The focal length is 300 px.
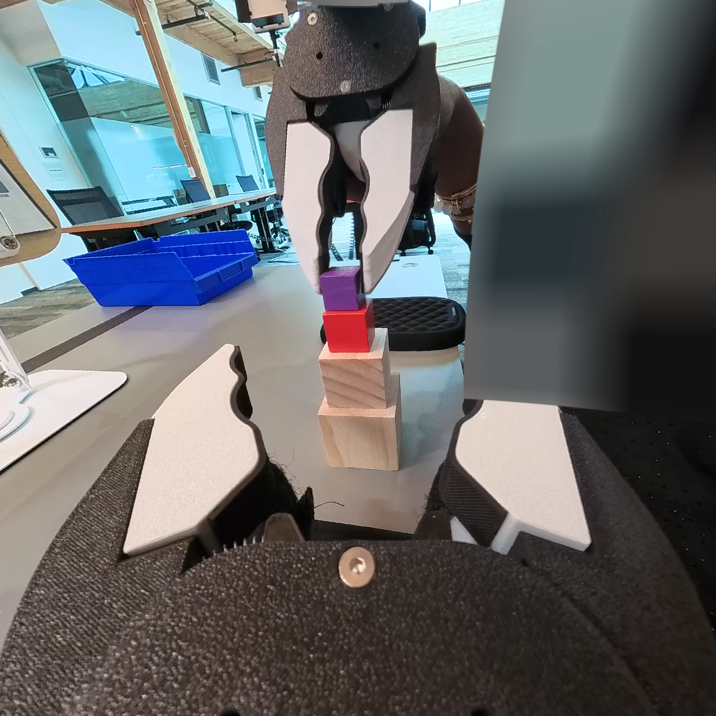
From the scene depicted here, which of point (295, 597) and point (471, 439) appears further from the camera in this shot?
point (471, 439)

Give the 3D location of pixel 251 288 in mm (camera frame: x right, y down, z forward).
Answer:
(-225, -148, 634)

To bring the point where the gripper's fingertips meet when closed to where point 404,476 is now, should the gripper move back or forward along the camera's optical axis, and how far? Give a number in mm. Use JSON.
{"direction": "forward", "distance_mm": 62}

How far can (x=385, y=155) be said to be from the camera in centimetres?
15.5

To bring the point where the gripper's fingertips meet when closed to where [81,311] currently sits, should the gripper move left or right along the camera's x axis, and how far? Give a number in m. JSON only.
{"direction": "left", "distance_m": 0.577}

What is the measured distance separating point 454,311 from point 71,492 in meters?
0.402

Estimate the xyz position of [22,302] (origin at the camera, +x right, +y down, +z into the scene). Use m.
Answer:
(-3.941, -0.651, 3.529)

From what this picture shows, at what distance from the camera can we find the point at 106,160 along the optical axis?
4341 mm

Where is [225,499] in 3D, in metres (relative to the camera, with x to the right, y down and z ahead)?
(-0.028, 0.030, 0.064)

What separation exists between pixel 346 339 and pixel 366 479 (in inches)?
3.97

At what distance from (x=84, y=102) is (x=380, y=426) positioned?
6.306 metres

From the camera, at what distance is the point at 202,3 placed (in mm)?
4422

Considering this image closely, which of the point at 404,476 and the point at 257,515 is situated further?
the point at 404,476

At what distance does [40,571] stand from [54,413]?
0.365 m

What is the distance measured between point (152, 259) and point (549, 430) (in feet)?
2.090

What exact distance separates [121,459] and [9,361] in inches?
16.50

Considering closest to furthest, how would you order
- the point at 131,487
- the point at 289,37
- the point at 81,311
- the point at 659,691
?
the point at 659,691 < the point at 131,487 < the point at 289,37 < the point at 81,311

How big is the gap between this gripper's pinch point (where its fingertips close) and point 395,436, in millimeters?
79

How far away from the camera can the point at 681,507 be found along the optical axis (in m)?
0.164

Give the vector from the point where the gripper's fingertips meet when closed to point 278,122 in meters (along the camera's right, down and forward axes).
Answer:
(-0.044, -0.123, 0.023)

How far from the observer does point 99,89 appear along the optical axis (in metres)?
4.153

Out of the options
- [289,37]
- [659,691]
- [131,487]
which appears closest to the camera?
[659,691]

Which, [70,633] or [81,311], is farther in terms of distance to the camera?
[81,311]

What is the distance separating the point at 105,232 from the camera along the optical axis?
2084 mm

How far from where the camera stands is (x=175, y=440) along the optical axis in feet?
0.257

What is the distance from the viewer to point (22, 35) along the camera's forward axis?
3584 mm

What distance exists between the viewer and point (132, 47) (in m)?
4.430
